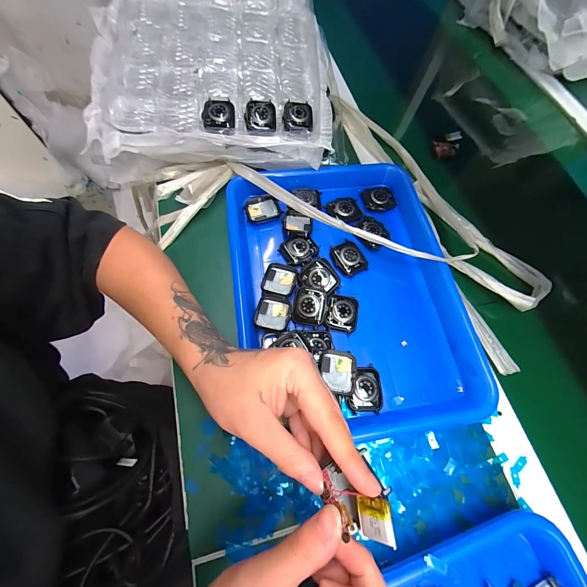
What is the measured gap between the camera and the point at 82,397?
0.365m

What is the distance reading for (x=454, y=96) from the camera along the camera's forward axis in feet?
2.396

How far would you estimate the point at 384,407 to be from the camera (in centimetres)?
29.2

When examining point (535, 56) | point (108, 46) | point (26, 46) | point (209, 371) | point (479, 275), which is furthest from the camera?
point (26, 46)

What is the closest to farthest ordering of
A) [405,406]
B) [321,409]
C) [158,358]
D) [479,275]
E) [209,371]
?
[321,409] < [209,371] < [405,406] < [479,275] < [158,358]

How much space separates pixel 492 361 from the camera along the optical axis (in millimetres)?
317

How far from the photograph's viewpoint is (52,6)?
3.314 feet

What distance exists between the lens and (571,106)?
1.684ft

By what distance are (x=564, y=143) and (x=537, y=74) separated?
10.29 inches

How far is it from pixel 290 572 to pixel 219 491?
13.1cm

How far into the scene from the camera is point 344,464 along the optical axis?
157 mm

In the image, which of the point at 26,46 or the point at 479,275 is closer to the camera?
the point at 479,275

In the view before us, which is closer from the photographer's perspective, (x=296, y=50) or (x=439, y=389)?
(x=439, y=389)

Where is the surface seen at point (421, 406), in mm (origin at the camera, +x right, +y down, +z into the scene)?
(133, 117, 290)

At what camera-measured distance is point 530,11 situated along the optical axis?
20.50 inches

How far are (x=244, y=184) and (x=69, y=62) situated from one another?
133.4cm

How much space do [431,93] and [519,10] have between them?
0.274 metres

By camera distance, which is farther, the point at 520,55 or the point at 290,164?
the point at 520,55

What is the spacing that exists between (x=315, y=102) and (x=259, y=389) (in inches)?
14.53

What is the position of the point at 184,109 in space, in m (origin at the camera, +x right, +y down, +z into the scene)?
(-0.138, -0.234, 0.355)

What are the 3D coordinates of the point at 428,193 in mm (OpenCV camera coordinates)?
(194, -144, 403)

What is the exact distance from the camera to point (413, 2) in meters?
0.705

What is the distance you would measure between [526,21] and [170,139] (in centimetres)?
71.9
